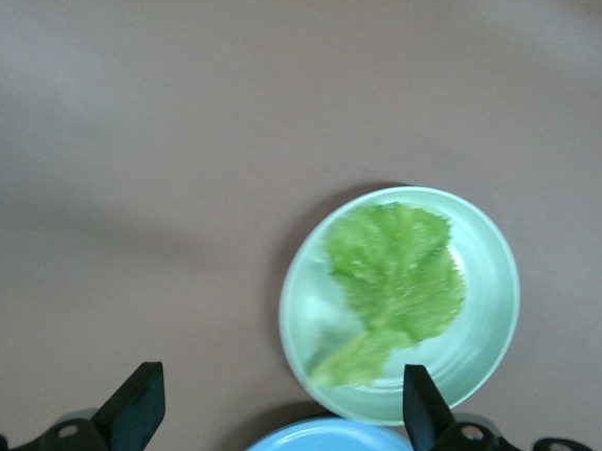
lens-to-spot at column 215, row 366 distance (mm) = 330
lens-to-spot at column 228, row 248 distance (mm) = 321
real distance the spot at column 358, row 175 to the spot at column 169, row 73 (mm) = 162
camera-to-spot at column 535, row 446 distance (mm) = 96
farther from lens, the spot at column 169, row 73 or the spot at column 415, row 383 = spot at column 169, row 73
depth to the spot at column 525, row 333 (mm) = 365
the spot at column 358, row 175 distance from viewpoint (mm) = 329
